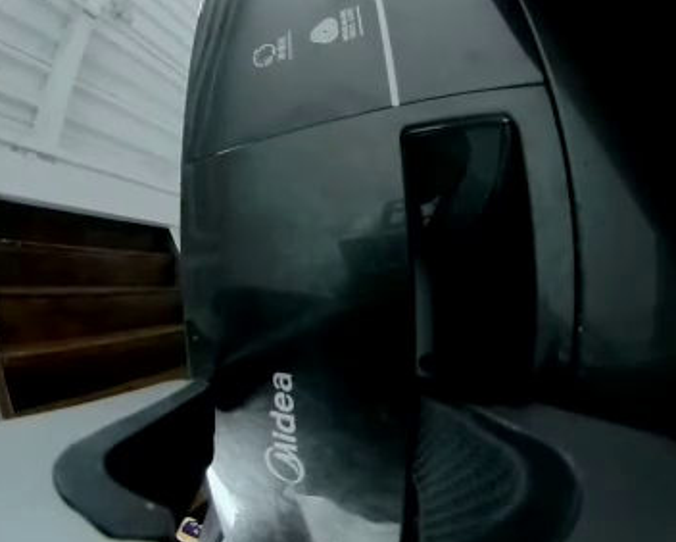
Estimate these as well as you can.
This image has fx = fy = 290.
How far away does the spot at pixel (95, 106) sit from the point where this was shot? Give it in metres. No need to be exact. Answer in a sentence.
The spot at pixel (95, 106) sits about 1.3 m away.
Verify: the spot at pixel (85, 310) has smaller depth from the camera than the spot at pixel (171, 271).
yes
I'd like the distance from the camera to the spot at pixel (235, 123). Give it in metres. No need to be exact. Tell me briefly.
Estimated at 0.1 m.
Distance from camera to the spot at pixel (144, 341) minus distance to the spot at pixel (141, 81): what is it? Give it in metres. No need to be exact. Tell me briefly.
Something like -0.3 m.
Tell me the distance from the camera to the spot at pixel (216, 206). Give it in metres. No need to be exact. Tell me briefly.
Maybe 0.1 m.
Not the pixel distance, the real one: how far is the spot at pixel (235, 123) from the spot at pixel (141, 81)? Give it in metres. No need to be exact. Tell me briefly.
Somewhere around 2.5 m.
